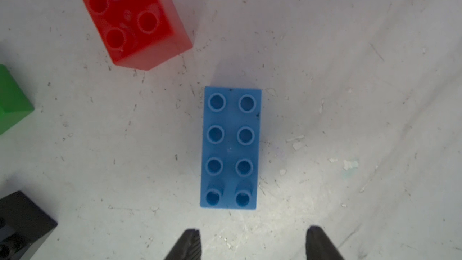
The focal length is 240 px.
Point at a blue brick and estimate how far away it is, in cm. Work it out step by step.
Location: (232, 105)
Endpoints: (227, 207), (233, 88)
Apparent span = √((233 - 227)² + (207 - 88)²) = 119 px
Actual span ≈ 6.3 cm
Depth = focal length · actual span / apparent span = 240 · 6.3 / 119 = 12.7 cm
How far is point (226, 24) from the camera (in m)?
0.15
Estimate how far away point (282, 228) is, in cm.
15.8
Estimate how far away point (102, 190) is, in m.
0.15
